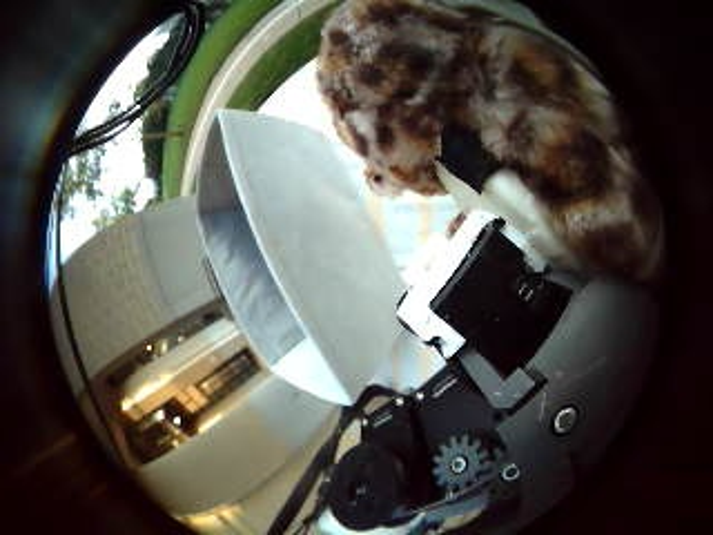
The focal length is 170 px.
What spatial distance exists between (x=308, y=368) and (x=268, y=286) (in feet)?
0.575

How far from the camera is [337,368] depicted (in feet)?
0.389

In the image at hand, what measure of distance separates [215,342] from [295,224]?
7190 millimetres

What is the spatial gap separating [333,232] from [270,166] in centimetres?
8.5

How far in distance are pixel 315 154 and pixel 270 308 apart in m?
0.276

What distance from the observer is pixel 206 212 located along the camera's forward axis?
25.0cm

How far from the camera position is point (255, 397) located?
294.1cm

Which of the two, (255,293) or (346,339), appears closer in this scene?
(346,339)

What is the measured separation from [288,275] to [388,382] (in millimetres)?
361

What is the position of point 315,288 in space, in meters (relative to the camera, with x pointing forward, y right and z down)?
(0.128, -0.031, 0.020)

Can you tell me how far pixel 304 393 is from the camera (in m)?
2.959

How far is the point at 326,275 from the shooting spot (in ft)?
0.461

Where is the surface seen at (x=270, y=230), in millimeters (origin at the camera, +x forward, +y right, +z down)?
(114, -61, -24)

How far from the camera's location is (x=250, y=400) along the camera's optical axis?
2.875 metres

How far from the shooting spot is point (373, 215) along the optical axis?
0.224 meters

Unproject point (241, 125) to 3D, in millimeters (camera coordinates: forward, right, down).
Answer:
(112, -108, -131)

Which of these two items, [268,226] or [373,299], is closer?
[268,226]

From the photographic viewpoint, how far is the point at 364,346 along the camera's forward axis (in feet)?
0.478

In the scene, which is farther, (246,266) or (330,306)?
(246,266)

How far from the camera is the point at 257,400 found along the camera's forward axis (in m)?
2.868

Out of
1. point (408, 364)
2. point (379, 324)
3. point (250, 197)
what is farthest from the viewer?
point (408, 364)

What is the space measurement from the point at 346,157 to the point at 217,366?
731.4 centimetres

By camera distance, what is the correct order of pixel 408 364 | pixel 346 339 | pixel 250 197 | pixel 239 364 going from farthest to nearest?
pixel 239 364
pixel 408 364
pixel 346 339
pixel 250 197
